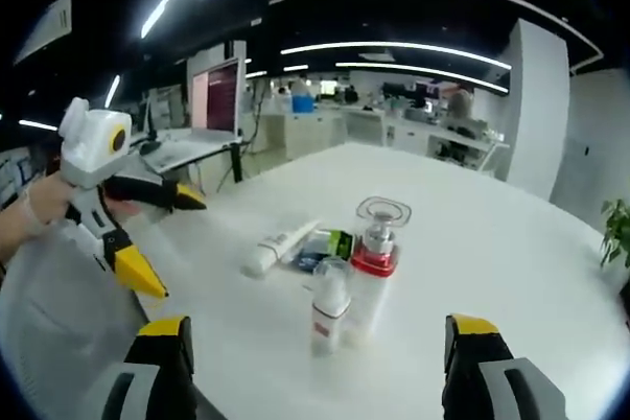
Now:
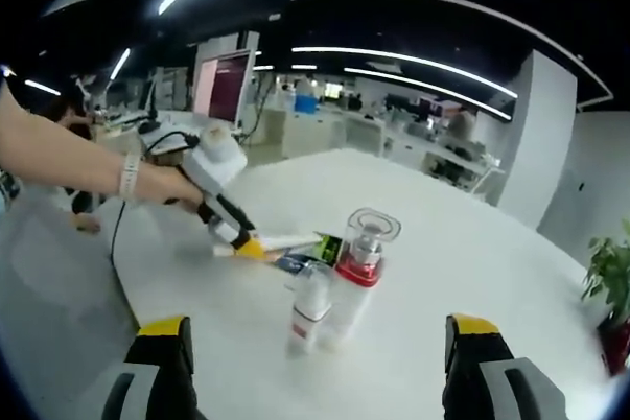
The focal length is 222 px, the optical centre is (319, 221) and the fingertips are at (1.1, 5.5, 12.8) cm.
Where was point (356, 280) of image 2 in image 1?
[373, 271]
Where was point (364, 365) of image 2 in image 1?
[389, 357]
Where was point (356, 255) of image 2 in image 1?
[370, 245]
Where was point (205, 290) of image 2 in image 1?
[224, 297]
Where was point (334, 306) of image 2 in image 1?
[354, 300]
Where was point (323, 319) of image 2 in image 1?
[343, 315]
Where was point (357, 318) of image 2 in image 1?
[378, 310]
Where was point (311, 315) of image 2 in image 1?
[331, 312]
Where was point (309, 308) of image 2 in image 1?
[329, 305]
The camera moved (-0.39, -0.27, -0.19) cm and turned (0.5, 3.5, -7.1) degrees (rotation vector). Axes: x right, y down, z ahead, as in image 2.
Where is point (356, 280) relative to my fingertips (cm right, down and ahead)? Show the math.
Match in image 1: (373, 271)
Lens distortion: small
Corrected for the turn = (373, 271) rotated by (-0.5, -3.5, 7.1) degrees = (352, 278)
Disparity in x = 352 - 356 = -4 px, too small to triangulate
Estimated depth ≈ 16.9 cm
Right of the camera ≈ 3.0 cm
Down from the camera ≈ 4.7 cm
From the fingertips = (right, down, depth) - fingertips = (3.0, 4.7, 16.9) - (1.1, 5.5, 12.8) = (1.9, -0.8, 4.1) cm
If I closed now, would that point be between the fingertips? no
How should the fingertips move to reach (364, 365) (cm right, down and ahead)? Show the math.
Match in image 1: (389, 357)
Lens distortion: too large to triangulate
Estimated depth ≈ 21.6 cm
Right of the camera ≈ 5.2 cm
Down from the camera ≈ 16.8 cm
From the fingertips = (right, down, depth) - fingertips = (5.2, 16.8, 21.6) - (1.1, 5.5, 12.8) = (4.1, 11.3, 8.8) cm
If I closed now, would that point be between the fingertips? no
